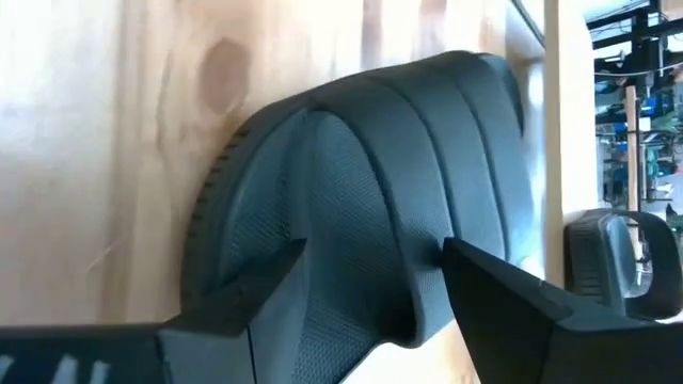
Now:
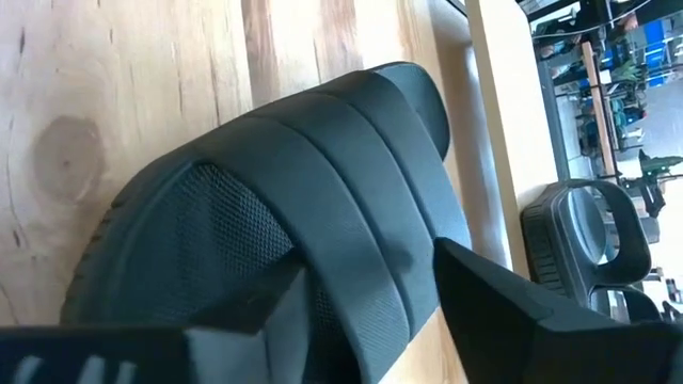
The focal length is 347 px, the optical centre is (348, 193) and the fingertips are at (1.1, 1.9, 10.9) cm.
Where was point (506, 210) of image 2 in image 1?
[551, 223]
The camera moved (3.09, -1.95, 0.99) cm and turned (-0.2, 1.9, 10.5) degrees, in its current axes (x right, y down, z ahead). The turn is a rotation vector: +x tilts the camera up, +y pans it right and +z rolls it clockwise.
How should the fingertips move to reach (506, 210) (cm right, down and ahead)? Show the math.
Same point in image 1: (551, 223)
Lens distortion: small
With the camera's turn undone = (551, 223) rotated by (0.2, -1.9, -10.5) degrees = (538, 185)
Parallax in x = 538 − 506 = 32 px
Pixels from centre = 538 − 348 = 190 px
Depth = (focal length × move right − pixels from centre × move ahead) ÷ parallax = (347 × 3.09 − 190 × 0.99) ÷ 32 = (1072.23 − 188.1) ÷ 32 = 884.13 ÷ 32 = 27.6 cm
Right of the camera = (x − centre x) × depth ÷ focal length = (506 − 348) × 27.6 ÷ 347 = 12.6 cm
Down from the camera = (y − centre y) × depth ÷ focal length = (210 − 193) × 27.6 ÷ 347 = 1.4 cm
Offset = (right, down, depth) − fingertips = (12.6, 1.4, 27.6) − (1.1, 1.9, 10.9) = (11.5, -0.5, 16.7) cm
Would closing now pinch that exact spot? no
